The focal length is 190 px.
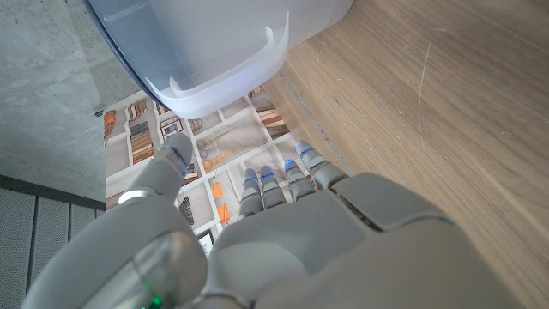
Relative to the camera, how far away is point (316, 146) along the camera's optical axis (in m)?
0.602

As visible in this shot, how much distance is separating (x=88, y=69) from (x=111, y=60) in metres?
0.113

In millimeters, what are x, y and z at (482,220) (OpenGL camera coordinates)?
(234, -62, -212)

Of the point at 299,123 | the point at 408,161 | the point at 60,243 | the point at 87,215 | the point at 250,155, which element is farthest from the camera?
the point at 87,215

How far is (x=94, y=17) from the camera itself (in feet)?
0.502

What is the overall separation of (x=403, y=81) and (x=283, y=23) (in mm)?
155

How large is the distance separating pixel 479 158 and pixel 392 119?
0.101 meters

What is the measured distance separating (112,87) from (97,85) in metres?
0.062

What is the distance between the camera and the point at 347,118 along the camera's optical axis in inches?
14.72

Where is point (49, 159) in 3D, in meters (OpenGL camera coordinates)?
(-1.358, -0.001, -1.183)

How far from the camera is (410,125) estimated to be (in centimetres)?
24.7

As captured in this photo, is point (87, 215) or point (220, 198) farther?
point (87, 215)

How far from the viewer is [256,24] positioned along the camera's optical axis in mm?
199

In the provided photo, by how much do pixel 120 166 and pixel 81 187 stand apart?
0.949m

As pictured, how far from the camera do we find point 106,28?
6.21 inches

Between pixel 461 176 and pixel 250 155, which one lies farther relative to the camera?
pixel 250 155

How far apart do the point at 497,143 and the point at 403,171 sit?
0.407ft

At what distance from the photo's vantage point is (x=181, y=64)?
0.619ft

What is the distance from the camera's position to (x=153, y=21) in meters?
0.165

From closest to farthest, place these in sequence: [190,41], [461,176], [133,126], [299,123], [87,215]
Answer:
[190,41] < [461,176] < [299,123] < [133,126] < [87,215]

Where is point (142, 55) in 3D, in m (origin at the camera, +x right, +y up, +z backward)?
(-0.115, 0.086, -0.173)

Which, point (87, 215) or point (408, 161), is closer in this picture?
point (408, 161)

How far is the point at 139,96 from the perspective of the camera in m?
1.086
